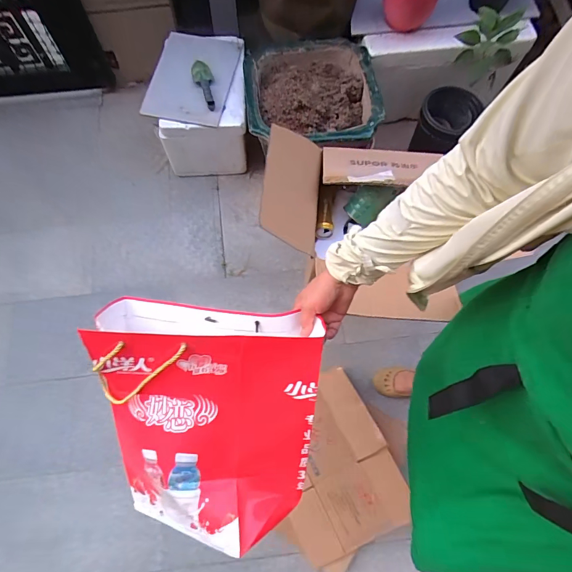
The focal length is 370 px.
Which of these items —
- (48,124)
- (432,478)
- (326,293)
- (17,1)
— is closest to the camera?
(326,293)

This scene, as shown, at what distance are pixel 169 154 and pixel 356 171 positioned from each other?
0.78m

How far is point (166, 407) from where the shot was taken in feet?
1.73

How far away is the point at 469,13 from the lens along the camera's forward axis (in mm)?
1579

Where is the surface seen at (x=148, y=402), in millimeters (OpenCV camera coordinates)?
(-208, 175, 534)

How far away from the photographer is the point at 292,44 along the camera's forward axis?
1482mm

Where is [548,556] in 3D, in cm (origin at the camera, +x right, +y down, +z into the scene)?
(33.8, 35.3, 49.2)

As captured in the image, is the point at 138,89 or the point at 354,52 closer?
the point at 354,52

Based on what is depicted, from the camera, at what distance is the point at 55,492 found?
111.9cm

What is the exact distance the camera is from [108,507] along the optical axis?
1.11 m

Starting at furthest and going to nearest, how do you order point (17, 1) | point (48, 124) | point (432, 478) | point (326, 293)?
point (48, 124) > point (17, 1) > point (432, 478) > point (326, 293)

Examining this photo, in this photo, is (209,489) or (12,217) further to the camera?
(12,217)

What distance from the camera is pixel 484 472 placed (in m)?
0.59

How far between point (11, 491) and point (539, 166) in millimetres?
1548

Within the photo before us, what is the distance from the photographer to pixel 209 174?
1.58m

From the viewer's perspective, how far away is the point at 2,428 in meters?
1.17

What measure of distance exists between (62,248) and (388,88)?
4.802 ft

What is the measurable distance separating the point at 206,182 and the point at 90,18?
785 mm

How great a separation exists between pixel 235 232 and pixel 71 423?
0.91m

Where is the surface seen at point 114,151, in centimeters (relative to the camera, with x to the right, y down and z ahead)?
(-80.3, -62.1, 167.2)

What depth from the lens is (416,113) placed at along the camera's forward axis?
170.9 centimetres

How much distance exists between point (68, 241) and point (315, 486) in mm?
1292
